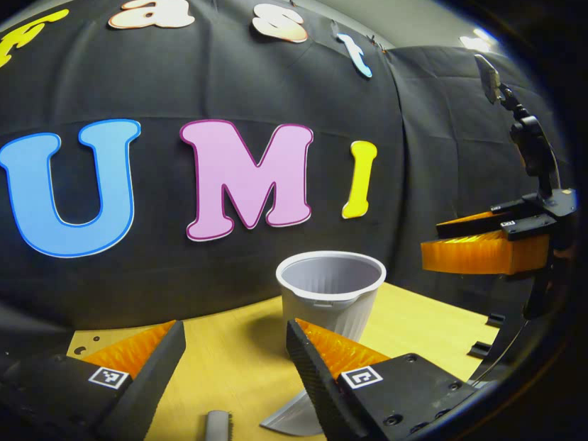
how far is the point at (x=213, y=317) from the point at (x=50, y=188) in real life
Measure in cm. Approximately 58 cm.
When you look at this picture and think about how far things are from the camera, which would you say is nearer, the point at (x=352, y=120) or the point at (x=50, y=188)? The point at (x=50, y=188).
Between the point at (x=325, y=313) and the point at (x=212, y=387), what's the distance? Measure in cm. Approximately 30 cm.
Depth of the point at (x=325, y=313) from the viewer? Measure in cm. Approximately 36 cm.
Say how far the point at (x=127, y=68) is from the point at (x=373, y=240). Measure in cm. Approximately 102 cm.
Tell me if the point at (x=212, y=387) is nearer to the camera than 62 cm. Yes.
